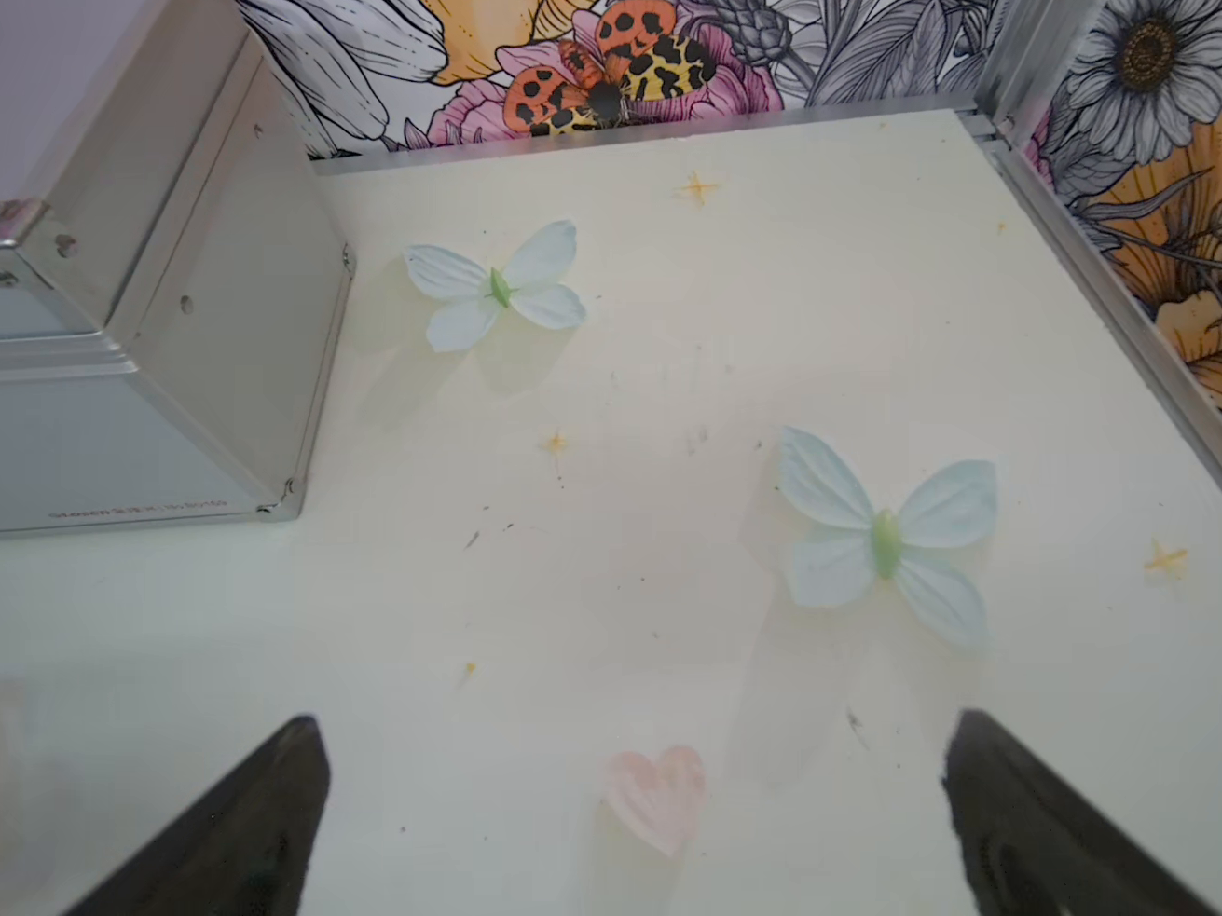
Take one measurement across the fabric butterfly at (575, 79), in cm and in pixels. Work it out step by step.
True span: about 13.6 cm
Edge pixels: (503, 110), (684, 35)
Apparent span = sqrt((684 - 503)^2 + (110 - 35)^2) = 196 px
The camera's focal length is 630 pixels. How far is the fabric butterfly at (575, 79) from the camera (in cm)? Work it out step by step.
Distance from the camera = focal length * true span / apparent span = 630 * 13.6 / 196 = 43.7 cm
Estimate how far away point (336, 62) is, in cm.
40.2
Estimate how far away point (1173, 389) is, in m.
0.371
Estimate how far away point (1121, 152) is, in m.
0.424
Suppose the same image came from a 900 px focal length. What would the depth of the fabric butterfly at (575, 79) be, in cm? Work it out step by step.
Distance from the camera = focal length * true span / apparent span = 900 * 13.6 / 196 = 62.4 cm
